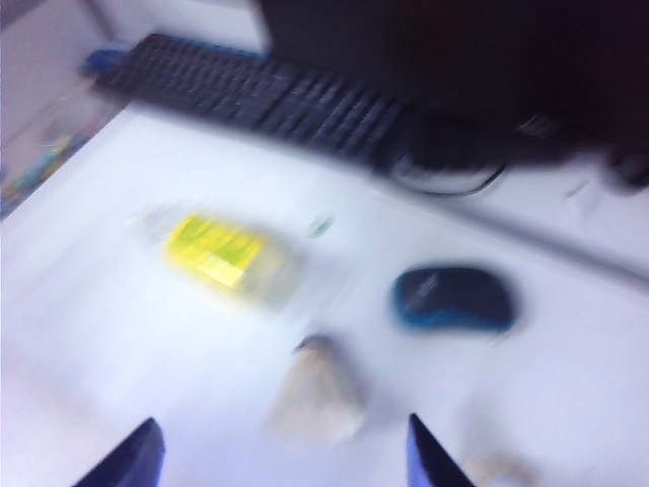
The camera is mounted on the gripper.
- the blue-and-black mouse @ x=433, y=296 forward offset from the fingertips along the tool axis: 21.4 cm
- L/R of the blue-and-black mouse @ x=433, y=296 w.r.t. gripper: right
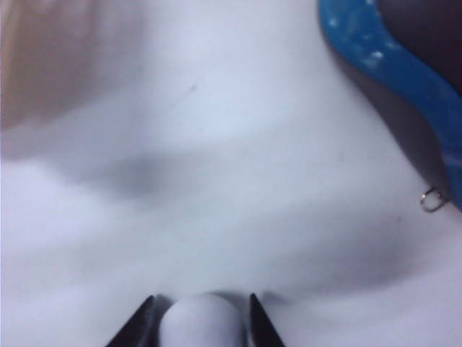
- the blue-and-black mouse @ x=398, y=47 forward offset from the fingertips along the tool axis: 1.2 cm
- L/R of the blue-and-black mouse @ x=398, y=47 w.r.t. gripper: right
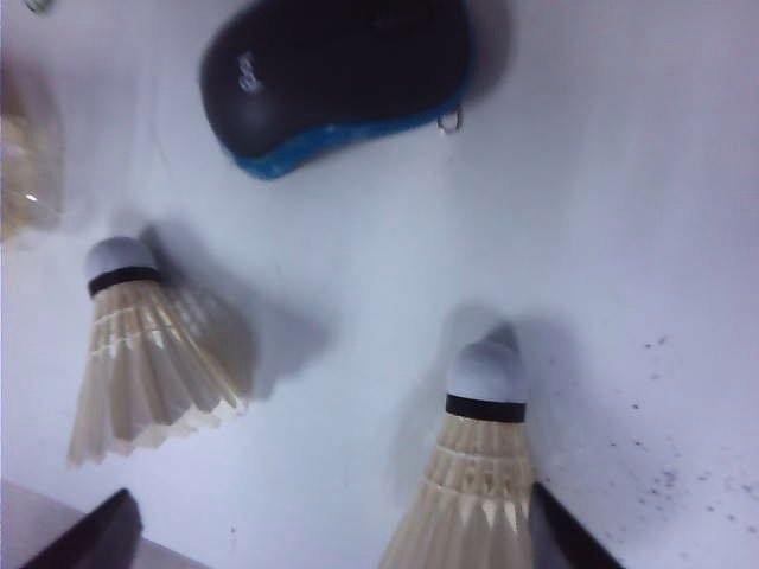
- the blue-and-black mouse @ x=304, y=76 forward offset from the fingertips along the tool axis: 11.0 cm
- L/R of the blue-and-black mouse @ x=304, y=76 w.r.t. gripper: left
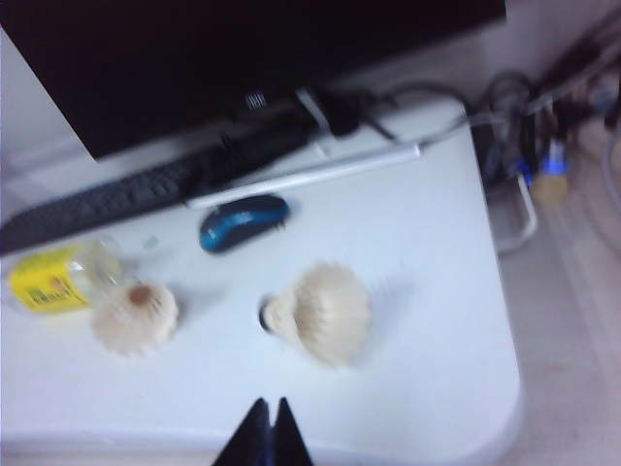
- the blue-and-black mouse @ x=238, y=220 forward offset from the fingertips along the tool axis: 30.6 cm
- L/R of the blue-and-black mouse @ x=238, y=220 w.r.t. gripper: left
